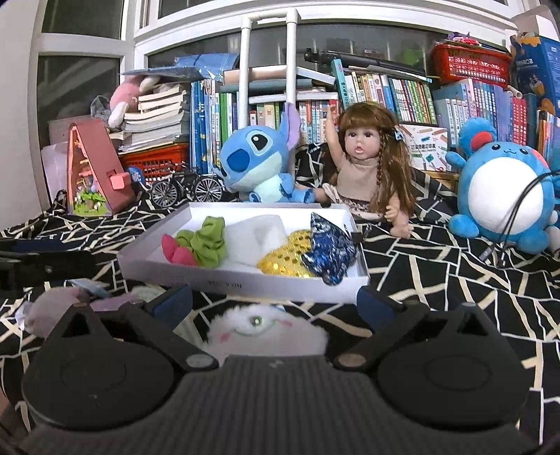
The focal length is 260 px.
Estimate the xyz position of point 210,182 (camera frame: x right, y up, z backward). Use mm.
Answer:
(-153, 96, -587)

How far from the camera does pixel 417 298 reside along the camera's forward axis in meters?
0.253

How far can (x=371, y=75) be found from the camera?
0.514 meters

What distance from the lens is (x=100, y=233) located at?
441 millimetres

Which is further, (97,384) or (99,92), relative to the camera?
(99,92)

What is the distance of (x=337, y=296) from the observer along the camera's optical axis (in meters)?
0.257

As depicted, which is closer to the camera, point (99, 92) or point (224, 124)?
point (224, 124)

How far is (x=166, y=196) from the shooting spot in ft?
1.938

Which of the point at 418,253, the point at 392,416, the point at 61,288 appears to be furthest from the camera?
the point at 418,253

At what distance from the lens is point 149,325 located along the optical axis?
75 millimetres

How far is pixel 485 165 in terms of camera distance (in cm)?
33.7

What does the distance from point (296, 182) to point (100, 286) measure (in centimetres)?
45.0

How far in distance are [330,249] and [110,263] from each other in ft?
1.052

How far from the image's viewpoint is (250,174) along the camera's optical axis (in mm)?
479

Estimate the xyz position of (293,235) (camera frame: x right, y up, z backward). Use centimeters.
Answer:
(2.1, -1.5, -34.1)

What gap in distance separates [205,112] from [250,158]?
21.7cm

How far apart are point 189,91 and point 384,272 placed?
2.004ft
